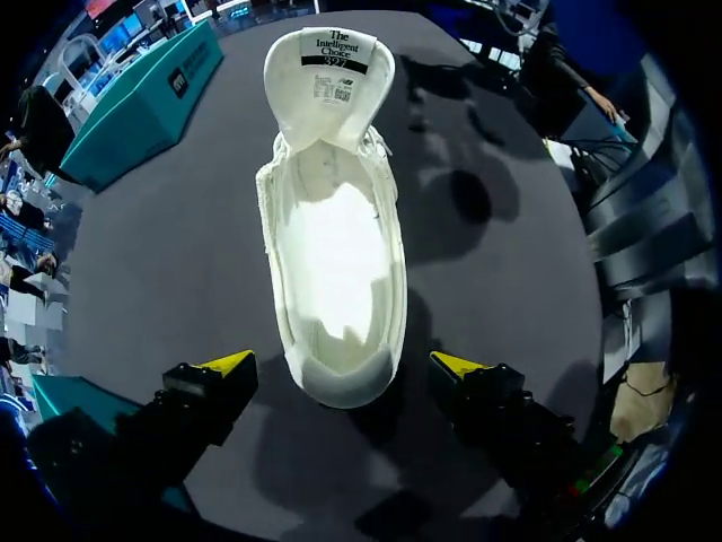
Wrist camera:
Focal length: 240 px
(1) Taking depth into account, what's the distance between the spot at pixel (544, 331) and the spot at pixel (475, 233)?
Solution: Around 13.9 cm
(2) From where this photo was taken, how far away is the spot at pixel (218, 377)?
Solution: Around 6.5 cm
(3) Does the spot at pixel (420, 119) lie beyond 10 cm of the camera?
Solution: Yes
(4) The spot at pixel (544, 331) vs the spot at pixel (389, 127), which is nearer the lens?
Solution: The spot at pixel (544, 331)
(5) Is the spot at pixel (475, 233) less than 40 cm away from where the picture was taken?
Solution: Yes
